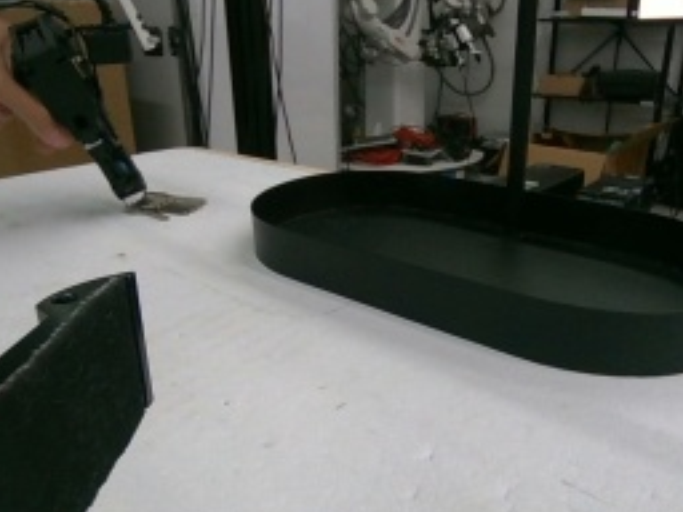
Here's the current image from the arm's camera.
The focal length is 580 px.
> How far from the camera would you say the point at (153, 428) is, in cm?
21.3 centimetres
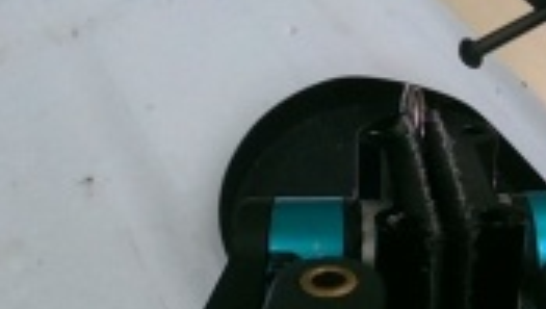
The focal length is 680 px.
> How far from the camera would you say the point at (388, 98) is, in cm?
38.6 centimetres
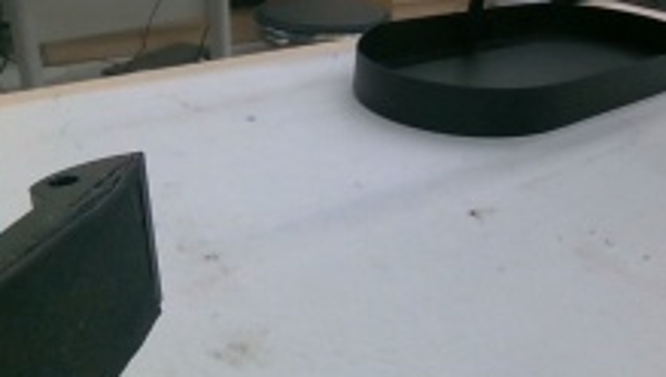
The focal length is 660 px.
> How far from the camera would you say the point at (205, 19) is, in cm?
211.7 centimetres
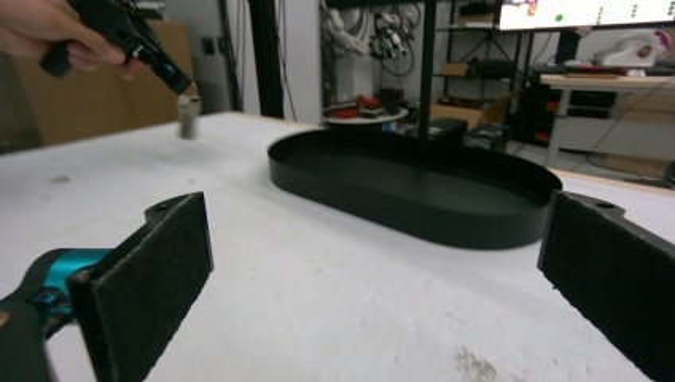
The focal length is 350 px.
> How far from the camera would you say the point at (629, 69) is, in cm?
118.1 centimetres
